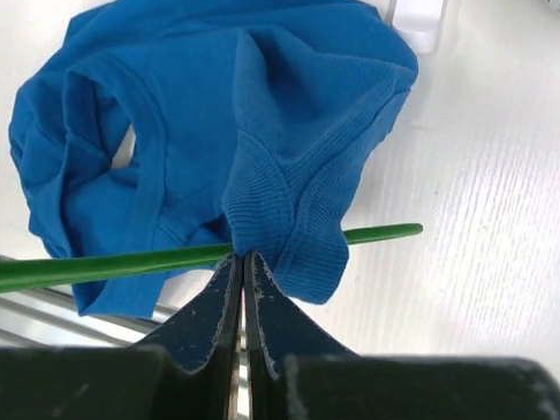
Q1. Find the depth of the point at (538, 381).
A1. 3.5 centimetres

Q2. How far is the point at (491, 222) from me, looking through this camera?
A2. 30.6 centimetres

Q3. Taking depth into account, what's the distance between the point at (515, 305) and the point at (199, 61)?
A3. 26.9 centimetres

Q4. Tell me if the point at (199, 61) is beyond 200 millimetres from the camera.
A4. yes

